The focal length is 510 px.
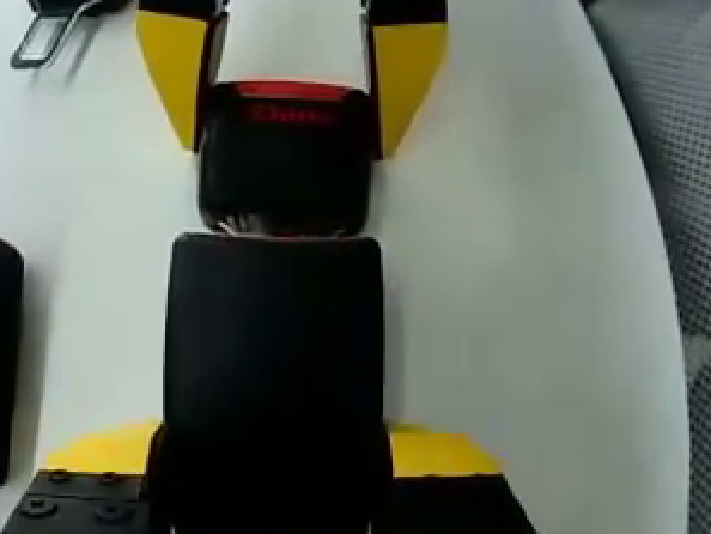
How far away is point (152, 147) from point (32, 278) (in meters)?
0.062

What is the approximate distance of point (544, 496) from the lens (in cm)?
13.9

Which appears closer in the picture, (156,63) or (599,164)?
(156,63)

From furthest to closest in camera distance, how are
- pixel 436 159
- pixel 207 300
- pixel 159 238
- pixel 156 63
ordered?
1. pixel 436 159
2. pixel 159 238
3. pixel 156 63
4. pixel 207 300

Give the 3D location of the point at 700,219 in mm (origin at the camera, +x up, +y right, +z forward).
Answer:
(12, 142, 174)

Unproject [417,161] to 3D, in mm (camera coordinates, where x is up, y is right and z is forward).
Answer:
(36, 22, 173)

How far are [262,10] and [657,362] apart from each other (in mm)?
208

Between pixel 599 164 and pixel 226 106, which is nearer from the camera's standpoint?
pixel 226 106

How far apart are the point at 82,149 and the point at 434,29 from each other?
0.126 metres

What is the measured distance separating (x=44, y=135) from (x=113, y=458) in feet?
0.433

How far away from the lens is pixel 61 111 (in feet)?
0.536

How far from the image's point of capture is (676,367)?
0.159 metres

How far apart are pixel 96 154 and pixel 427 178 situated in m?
0.116

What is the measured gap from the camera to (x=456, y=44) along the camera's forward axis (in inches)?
7.74

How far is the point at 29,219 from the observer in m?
0.147

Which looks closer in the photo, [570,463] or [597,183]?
[570,463]

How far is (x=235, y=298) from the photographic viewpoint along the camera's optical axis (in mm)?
109

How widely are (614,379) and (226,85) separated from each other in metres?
0.160

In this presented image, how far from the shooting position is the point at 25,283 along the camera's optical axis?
0.139 m

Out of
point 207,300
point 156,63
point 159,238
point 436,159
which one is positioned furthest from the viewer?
point 436,159

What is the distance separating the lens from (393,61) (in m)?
0.135

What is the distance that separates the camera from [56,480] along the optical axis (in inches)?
3.00

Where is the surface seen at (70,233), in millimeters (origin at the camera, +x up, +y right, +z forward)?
(9, -93, 148)
